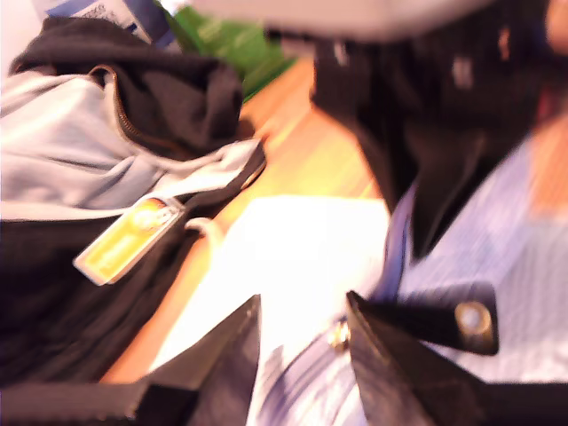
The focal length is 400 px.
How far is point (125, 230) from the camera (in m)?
0.391
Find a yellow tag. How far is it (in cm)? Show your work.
Position in the image: (115, 252)
Edges: (88, 277), (171, 200)
Size in pixels = √((171 − 88)² + (277 − 200)²) = 113 px
True size ≈ 10.4 cm
Depth = focal length × true size / size in pixels = 400 × 10.4 / 113 = 36.8 cm
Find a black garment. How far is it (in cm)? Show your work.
Position in the image: (180, 102)
Edges: (26, 50), (237, 124)
Size in pixels = √((237 − 26)² + (124 − 50)²) = 224 px
True size ≈ 25.3 cm
Depth = focal length × true size / size in pixels = 400 × 25.3 / 224 = 45.2 cm
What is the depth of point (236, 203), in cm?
38.2
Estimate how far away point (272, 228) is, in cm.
33.7
